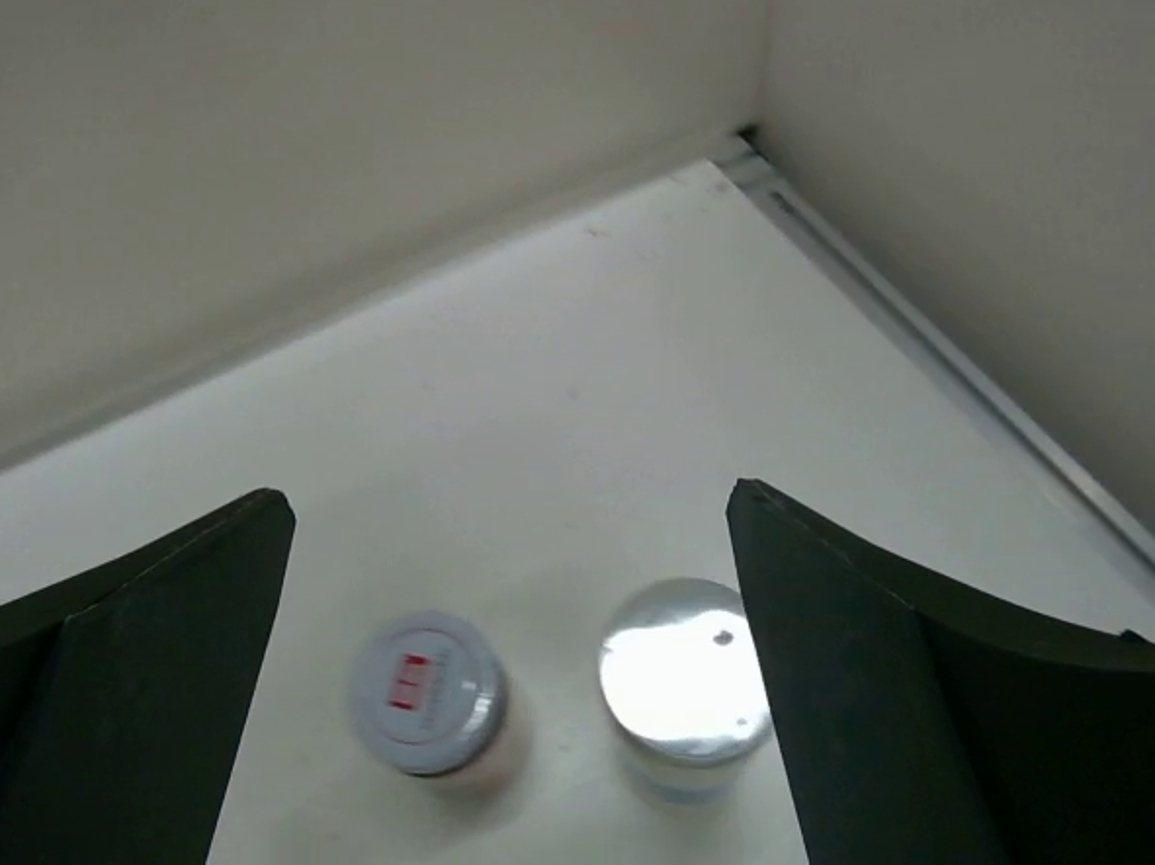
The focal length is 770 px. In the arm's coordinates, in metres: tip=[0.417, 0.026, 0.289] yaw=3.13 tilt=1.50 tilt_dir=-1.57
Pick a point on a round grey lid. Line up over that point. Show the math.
Round grey lid: pixel (427, 678)
Going straight down, the gripper lands at: (622, 769)
Offset right in the picture ≈ -0.067 m
Offset up in the picture ≈ 0.018 m
Picture right, in the arm's axes = (cos(yaw), sin(yaw)) = (cos(3.13), sin(3.13)) = (-1.000, 0.012)
Picture up, in the arm's axes = (-sin(yaw), cos(yaw)) = (-0.012, -1.000)
Move = offset right · picture right + offset up · picture up = -0.067 · (-1.000, 0.012) + 0.018 · (-0.012, -1.000) = (0.067, -0.019) m
New position = tip + move = (0.417, 0.026) + (0.067, -0.019) = (0.484, 0.007) m
Length of the move = √(0.067² + (-0.019)²) = 0.070 m
Lined up already (within 0.02 m)? 0.070 ≥ 0.02, so no
